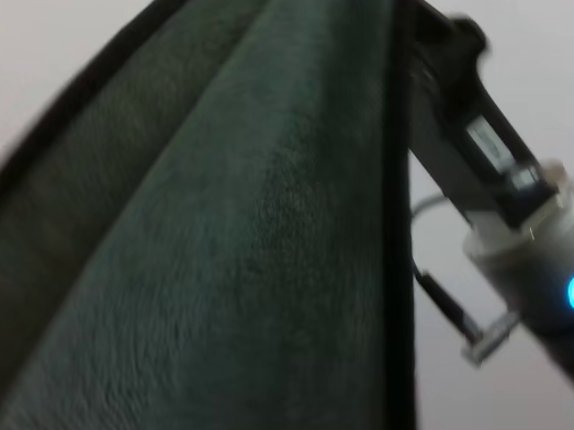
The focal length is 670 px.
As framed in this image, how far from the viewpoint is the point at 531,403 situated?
29.64 inches

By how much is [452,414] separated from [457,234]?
0.213m

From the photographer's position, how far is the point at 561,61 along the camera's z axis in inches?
32.41

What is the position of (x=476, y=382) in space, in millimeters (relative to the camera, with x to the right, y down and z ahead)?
(218, 192, 781)

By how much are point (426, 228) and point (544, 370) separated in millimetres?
211

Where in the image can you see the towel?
(237, 266)

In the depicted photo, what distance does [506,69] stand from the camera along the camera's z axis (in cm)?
84.6

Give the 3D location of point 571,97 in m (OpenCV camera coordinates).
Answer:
(0.340, -0.142, 0.811)

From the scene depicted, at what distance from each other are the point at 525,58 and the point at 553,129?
10.0cm

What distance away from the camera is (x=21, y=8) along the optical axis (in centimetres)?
44.6

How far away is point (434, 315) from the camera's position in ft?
2.683

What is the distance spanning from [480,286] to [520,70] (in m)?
0.274

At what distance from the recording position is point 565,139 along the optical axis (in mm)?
804

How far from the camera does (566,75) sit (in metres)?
0.818

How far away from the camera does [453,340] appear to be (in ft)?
2.634
